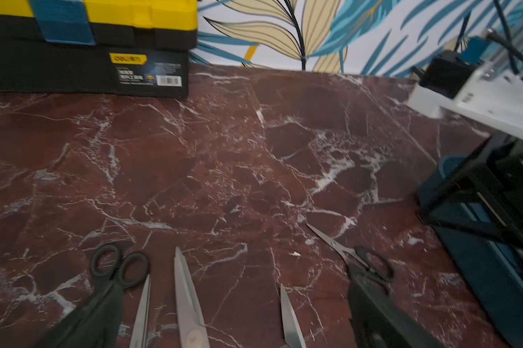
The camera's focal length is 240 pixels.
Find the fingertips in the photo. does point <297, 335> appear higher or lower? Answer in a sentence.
Point <297, 335> is lower in the photo.
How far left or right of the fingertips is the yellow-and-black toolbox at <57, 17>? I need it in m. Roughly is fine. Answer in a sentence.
With respect to the gripper tips, the lateral displacement of the yellow-and-black toolbox is 0.24 metres left.
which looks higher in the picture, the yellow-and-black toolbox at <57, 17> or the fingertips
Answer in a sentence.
In the picture, the yellow-and-black toolbox at <57, 17> appears higher than the fingertips.
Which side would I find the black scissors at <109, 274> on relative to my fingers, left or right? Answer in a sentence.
With respect to the fingers, the black scissors at <109, 274> are located on the left.
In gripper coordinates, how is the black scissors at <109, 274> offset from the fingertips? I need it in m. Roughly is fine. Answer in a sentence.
In the end effector's frame, the offset from the fingertips to the black scissors at <109, 274> is 0.13 metres left, 0.13 metres down and 0.11 metres forward.
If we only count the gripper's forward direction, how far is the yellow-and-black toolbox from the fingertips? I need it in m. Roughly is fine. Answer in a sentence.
Looking down the gripper's axis, the fingertips are behind the yellow-and-black toolbox by 0.30 metres.
